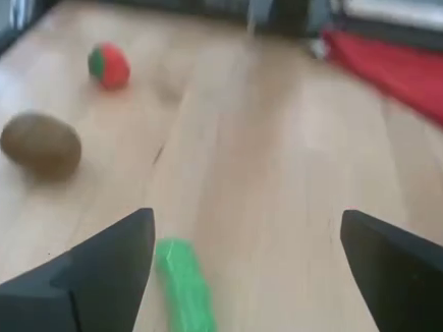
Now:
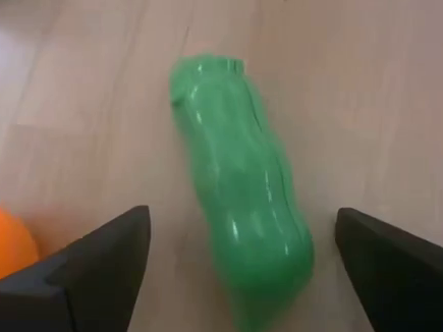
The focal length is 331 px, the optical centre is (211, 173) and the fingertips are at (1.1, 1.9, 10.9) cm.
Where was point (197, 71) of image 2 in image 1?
[170, 245]
